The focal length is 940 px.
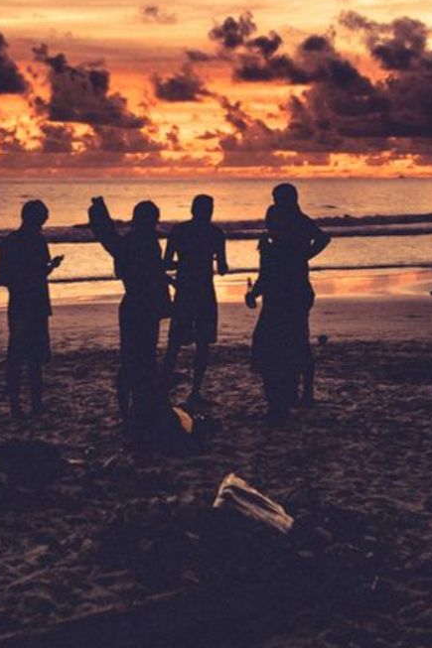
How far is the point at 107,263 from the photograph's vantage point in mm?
36997

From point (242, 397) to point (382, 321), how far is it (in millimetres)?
7786

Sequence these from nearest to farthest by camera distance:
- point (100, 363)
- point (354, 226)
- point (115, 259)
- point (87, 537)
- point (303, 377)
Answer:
point (87, 537)
point (115, 259)
point (303, 377)
point (100, 363)
point (354, 226)

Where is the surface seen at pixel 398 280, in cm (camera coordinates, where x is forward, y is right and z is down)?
(2791, 538, -130)

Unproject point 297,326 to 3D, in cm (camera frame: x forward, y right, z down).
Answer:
(967, 83, 3)

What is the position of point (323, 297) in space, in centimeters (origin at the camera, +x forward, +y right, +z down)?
(2280, 259, -66)

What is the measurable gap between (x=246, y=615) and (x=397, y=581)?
1.04m

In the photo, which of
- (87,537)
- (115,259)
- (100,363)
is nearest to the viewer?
(87,537)

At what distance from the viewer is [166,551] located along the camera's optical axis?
19.7 feet

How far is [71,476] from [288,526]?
2.35 metres

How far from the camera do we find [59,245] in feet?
161

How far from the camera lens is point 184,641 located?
5.11 m

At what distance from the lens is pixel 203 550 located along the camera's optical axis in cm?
600

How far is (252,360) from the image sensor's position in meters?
9.67

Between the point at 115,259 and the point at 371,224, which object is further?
the point at 371,224

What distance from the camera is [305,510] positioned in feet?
22.8

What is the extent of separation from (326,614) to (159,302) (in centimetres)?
398

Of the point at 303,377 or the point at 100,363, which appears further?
the point at 100,363

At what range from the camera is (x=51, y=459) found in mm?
7998

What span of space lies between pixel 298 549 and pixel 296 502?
3.84ft

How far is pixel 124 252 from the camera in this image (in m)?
8.54

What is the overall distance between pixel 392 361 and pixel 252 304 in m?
4.47

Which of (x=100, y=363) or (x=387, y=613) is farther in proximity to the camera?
(x=100, y=363)
